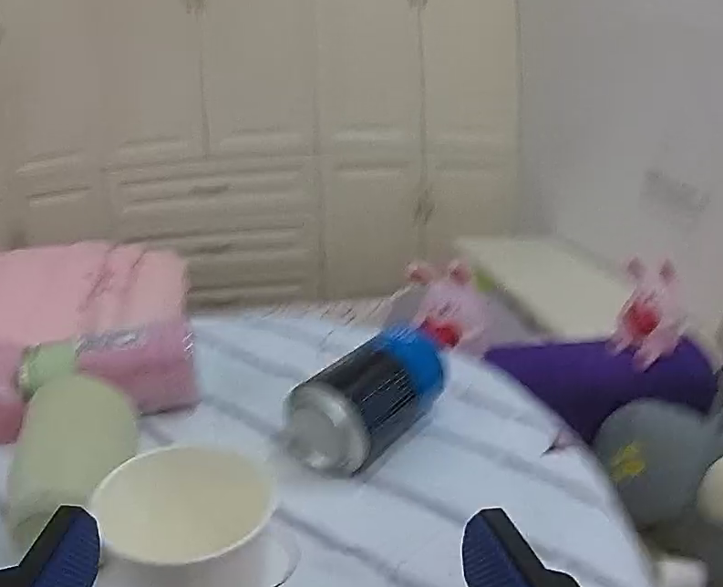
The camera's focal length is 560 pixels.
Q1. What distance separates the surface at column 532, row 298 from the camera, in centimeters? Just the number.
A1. 134.7

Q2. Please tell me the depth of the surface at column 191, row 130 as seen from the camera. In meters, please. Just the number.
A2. 1.899

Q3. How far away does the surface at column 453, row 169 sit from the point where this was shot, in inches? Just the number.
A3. 83.6

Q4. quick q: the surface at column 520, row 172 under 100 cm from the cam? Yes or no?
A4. No

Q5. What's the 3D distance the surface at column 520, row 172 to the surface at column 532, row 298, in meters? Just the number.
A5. 0.937

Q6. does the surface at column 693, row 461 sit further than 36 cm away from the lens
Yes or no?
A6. Yes

